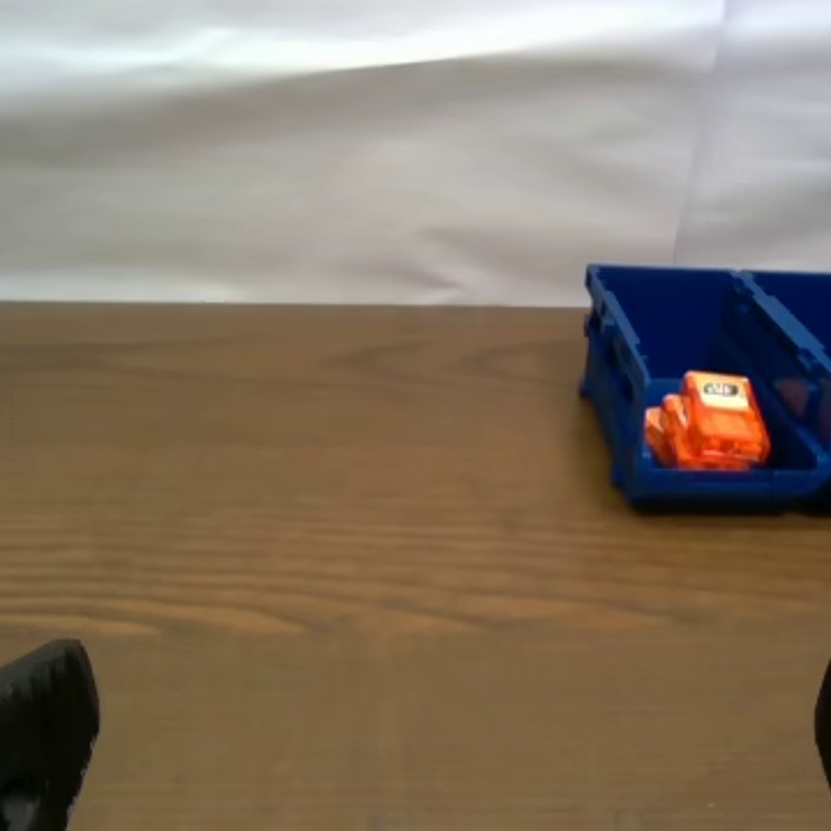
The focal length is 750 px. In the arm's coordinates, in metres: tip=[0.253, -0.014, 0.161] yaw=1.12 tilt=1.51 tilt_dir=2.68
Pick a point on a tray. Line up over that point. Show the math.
Tray: at (804, 481)
Where the gripper would land: below the image
Gap right in the image ≈ 0.170 m
Gap up in the image ≈ 0.249 m
Image right, in the arm's axes = (cos(yaw), sin(yaw)) = (cos(1.12), sin(1.12)) = (0.436, 0.900)
Image up, in the arm's axes = (-sin(yaw), cos(yaw)) = (-0.900, 0.436)
Move = gap right × image right + gap up × image up = 0.170 × (0.436, 0.900) + 0.249 × (-0.900, 0.436) = (-0.150, 0.262) m
Target = tip + move = (0.253, -0.014) + (-0.150, 0.262) = (0.103, 0.248) m
Length of the move = √((-0.150)² + 0.262²) = 0.302 m
Lined up to begin with (within 0.02 m)? 0.302 ≥ 0.02, so no
